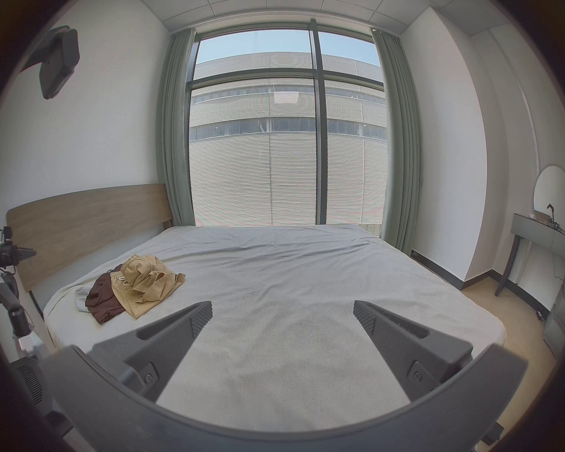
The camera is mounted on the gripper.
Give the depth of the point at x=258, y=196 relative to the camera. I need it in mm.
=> around 1570 mm
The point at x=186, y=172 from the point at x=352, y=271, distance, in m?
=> around 1.673 m
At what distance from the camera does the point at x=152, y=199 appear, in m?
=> around 1.186 m
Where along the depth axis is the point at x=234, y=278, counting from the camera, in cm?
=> around 62.9 cm
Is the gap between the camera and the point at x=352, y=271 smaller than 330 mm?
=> no
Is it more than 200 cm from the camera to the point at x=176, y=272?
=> no
